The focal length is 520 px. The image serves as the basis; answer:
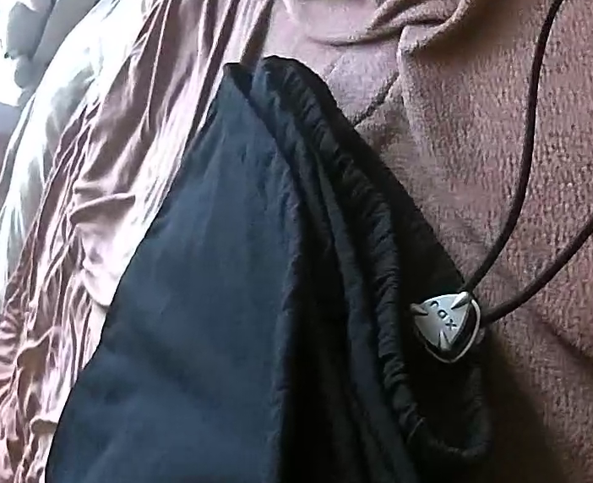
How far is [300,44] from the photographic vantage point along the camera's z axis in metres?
0.287

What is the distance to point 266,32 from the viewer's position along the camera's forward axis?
337 mm

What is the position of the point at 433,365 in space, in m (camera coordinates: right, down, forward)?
(0.030, 0.027, 0.111)

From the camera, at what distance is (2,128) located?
1.468 m

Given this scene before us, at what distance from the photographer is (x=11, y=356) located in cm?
99.1

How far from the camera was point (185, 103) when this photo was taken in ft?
1.328

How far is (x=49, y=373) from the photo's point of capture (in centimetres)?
60.7

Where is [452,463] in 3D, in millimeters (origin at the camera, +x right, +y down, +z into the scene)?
(29, 42, 91)

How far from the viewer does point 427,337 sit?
0.377 feet

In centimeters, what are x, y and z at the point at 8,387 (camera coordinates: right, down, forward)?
(-59.4, 26.7, 94.1)

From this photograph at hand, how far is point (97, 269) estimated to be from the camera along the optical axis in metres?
0.492

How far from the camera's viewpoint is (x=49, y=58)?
1391 mm
